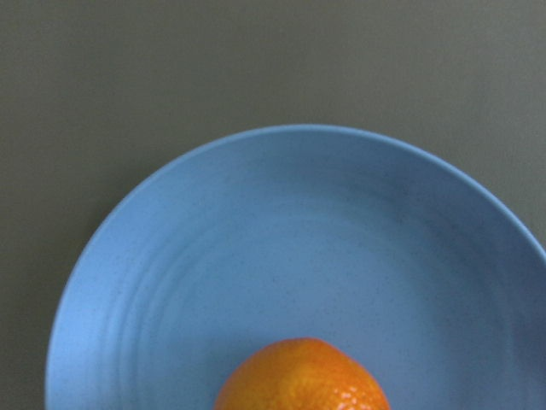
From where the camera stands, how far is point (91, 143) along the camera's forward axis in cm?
22.0

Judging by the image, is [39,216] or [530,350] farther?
[39,216]

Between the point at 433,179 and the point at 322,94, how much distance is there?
71 millimetres

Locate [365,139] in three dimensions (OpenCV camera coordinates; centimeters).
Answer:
(3.9, -2.7, 16.8)

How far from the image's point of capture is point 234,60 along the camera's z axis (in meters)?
0.210

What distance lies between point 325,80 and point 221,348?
0.144 metres

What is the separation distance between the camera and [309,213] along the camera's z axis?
0.192m

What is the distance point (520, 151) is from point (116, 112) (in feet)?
0.682

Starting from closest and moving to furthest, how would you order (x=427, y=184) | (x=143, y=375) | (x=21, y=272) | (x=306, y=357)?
1. (x=306, y=357)
2. (x=427, y=184)
3. (x=143, y=375)
4. (x=21, y=272)

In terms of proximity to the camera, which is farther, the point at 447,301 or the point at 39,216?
the point at 39,216

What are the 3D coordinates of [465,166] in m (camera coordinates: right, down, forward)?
(0.092, -0.018, 0.189)

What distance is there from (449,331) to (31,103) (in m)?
0.254

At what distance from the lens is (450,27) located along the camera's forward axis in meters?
0.194

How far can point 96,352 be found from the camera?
0.188m

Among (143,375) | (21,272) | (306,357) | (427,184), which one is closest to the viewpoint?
(306,357)

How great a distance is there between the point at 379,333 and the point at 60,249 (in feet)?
0.572

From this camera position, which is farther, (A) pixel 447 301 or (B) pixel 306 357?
(A) pixel 447 301

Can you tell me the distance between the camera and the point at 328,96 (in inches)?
7.90

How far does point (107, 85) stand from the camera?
0.220 m

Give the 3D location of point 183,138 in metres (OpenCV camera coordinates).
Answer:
(-0.048, -0.035, 0.211)

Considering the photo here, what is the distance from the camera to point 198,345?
19.7 cm

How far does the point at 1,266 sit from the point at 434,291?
0.233 m

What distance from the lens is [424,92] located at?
0.636 ft
